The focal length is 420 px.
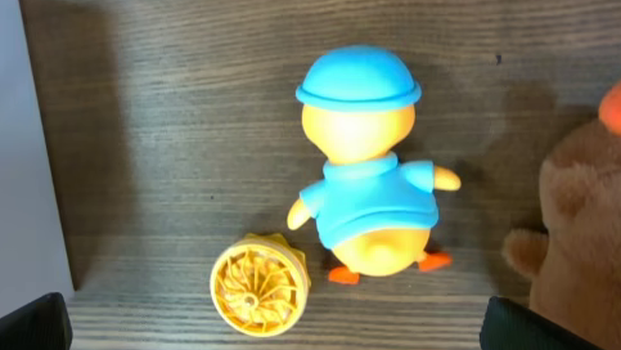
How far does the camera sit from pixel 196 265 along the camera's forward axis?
241 mm

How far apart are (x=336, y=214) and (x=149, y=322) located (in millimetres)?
147

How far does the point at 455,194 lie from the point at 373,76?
0.08 meters

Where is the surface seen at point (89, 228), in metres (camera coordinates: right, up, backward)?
(-0.136, -0.033, -0.247)

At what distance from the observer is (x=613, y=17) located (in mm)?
197

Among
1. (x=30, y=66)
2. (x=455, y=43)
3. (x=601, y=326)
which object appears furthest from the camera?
(x=30, y=66)

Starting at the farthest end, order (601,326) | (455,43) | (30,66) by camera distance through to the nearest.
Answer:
(30,66)
(455,43)
(601,326)

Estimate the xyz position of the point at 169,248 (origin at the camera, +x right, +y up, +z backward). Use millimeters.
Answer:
(-84, -44, -242)

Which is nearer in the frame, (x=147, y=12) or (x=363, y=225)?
(x=363, y=225)

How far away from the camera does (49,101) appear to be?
23.9cm

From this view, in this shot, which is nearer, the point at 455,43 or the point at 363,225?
the point at 363,225

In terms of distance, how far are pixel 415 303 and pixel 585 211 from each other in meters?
0.10

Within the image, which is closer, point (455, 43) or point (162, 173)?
point (455, 43)

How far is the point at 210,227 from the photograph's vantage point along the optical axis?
0.778 ft

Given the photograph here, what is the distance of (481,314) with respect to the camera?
22.4 cm

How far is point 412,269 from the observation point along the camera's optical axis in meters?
0.23

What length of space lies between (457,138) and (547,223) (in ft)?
0.18

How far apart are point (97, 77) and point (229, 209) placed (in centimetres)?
11.0

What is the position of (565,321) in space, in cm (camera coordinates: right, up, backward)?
(10.0, -5.8, -17.4)

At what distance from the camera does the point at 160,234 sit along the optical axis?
0.24 meters

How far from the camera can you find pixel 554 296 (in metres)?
0.18

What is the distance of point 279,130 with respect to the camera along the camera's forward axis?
8.82 inches

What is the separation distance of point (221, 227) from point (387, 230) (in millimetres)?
102
